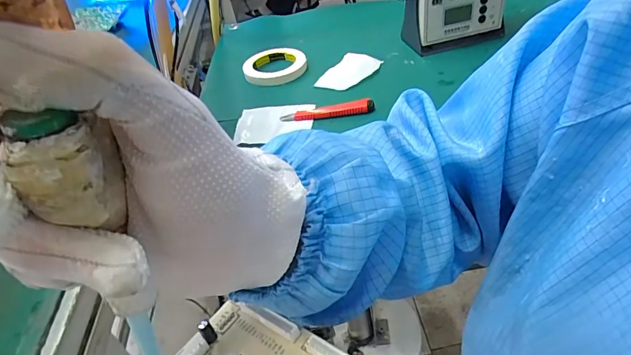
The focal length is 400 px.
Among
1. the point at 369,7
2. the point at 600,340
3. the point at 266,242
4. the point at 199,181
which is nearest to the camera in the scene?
the point at 199,181

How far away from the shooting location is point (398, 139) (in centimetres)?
26.9

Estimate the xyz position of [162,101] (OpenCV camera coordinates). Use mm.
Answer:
(-44, -22, 117)

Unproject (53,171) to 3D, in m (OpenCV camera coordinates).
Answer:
(-0.070, -0.002, 0.112)

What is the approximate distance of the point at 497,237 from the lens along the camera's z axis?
0.887 ft

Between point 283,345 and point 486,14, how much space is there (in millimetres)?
654

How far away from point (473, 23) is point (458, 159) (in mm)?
509

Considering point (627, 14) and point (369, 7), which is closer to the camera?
point (627, 14)

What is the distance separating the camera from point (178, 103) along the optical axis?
0.400ft

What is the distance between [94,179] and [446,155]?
20.5 centimetres

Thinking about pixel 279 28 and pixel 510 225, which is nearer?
pixel 510 225

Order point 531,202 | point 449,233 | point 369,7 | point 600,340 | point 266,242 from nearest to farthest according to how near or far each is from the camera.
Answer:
point 266,242 < point 600,340 < point 531,202 < point 449,233 < point 369,7

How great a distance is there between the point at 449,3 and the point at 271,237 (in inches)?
23.61

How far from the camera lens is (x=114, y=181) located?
0.14 metres

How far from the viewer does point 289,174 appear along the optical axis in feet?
0.55

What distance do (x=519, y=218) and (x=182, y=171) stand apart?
0.20 m

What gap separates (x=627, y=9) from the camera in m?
0.18

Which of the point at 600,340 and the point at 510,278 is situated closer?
the point at 600,340

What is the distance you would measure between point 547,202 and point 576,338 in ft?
0.24

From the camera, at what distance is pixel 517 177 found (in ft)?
0.84

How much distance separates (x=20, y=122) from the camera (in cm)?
10.6

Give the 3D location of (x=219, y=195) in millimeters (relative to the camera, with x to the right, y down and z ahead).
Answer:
(-32, 6, 138)

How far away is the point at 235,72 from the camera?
0.84 meters
